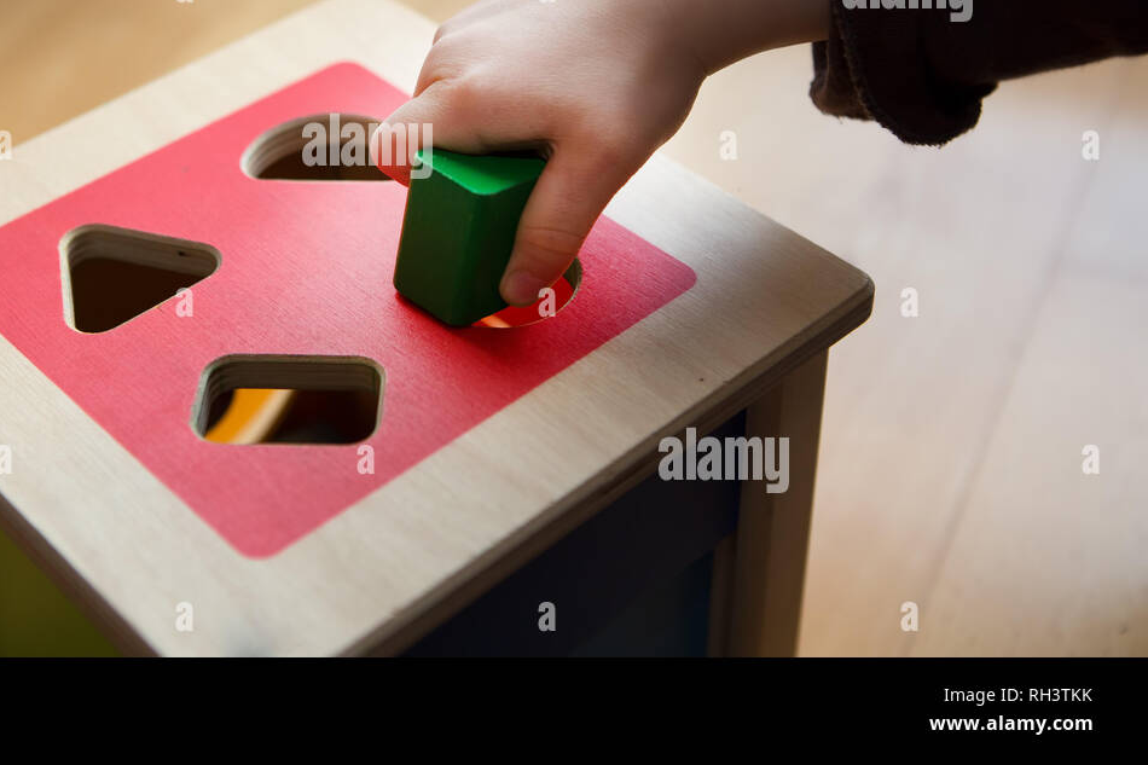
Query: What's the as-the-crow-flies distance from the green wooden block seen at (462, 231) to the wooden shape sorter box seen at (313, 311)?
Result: Approx. 38 millimeters
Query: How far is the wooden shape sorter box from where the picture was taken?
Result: Approx. 469 millimeters
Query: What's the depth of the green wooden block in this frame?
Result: Approx. 450 millimeters
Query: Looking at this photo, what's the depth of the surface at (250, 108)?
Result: Approx. 524 millimeters
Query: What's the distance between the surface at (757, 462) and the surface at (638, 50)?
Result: Approx. 92 millimeters
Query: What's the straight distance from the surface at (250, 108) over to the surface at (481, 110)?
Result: Approx. 80 millimeters
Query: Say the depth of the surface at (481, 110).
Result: Approx. 461 millimeters
